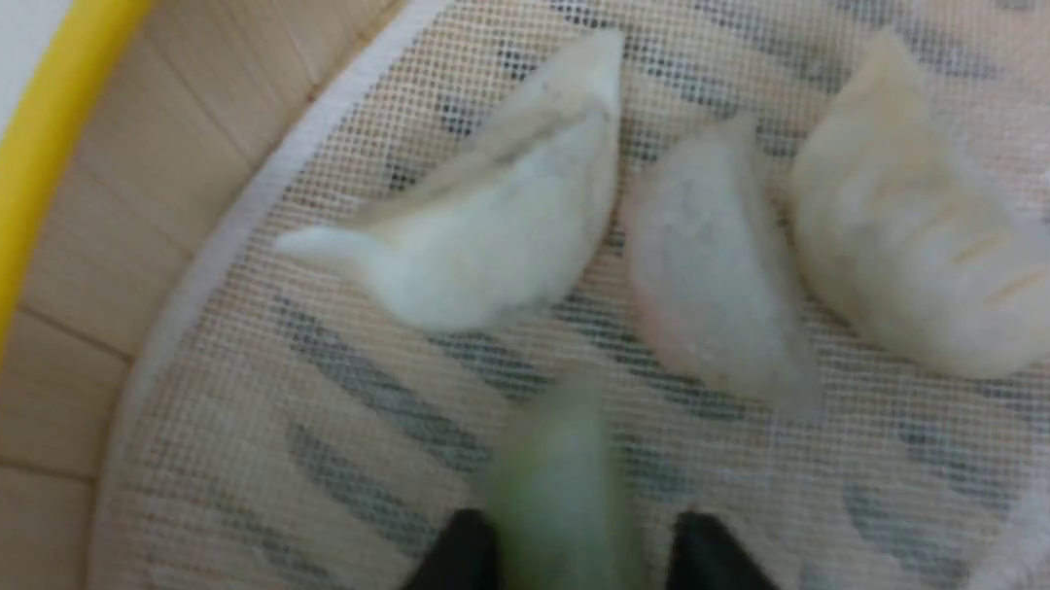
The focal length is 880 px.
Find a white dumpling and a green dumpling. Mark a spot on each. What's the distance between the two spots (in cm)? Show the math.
White dumpling: at (494, 234), depth ≈ 11.6 cm
Green dumpling: at (557, 486), depth ≈ 11.2 cm
Offset across the image ≈ 3.4 cm
Depth offset = 11.6 - 11.2 = 0.4 cm
Straight-line distance = √(offset across the image² + depth offset²) = √(3.4² + 0.4²) = 3.4 cm
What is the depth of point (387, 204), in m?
0.122
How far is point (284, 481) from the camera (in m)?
0.117
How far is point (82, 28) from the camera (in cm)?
9.4
